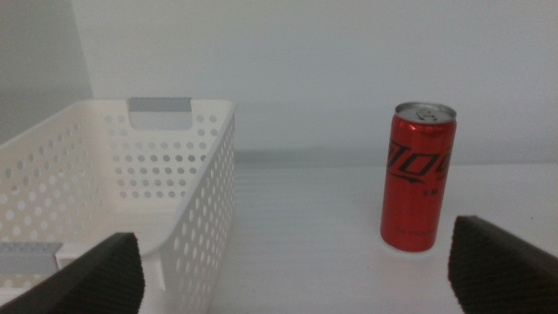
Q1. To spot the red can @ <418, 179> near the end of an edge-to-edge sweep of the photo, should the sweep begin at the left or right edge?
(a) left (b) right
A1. a

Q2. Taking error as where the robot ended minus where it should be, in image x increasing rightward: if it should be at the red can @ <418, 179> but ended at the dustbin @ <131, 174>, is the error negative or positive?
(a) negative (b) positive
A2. a

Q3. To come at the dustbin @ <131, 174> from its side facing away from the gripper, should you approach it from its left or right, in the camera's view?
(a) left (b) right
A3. a

